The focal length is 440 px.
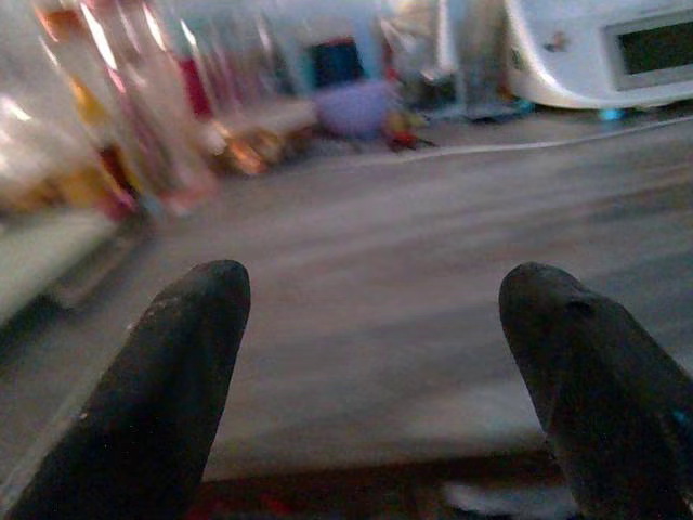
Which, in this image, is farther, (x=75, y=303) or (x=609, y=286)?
(x=75, y=303)

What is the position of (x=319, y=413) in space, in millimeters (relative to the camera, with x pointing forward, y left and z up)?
(196, 14, -68)

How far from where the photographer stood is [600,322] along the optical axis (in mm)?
70

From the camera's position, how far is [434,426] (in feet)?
0.588

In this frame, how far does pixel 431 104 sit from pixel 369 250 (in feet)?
1.349

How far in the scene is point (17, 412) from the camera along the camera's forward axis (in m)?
0.246

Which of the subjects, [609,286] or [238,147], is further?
[238,147]

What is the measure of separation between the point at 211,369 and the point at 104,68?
1.661 feet

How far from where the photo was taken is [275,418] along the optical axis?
0.198m

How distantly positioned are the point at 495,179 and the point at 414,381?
24.2cm

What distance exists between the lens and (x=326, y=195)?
1.446 ft

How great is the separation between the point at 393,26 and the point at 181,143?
1.189 feet

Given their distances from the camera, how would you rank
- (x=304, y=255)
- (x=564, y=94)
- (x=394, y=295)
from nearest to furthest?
(x=394, y=295)
(x=304, y=255)
(x=564, y=94)

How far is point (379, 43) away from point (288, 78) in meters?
0.148

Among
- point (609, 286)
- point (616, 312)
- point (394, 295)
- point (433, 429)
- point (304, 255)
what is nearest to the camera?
point (616, 312)

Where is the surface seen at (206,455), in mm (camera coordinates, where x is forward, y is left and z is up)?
(77, 25, -34)

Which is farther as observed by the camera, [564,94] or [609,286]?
[564,94]

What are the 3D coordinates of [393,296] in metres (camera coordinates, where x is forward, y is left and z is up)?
(0.257, -0.025, -0.021)

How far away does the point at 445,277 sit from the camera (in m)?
0.262

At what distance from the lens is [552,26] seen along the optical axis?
495mm

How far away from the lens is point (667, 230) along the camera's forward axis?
255 millimetres

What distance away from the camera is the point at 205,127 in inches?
20.83

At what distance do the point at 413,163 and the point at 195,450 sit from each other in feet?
1.413
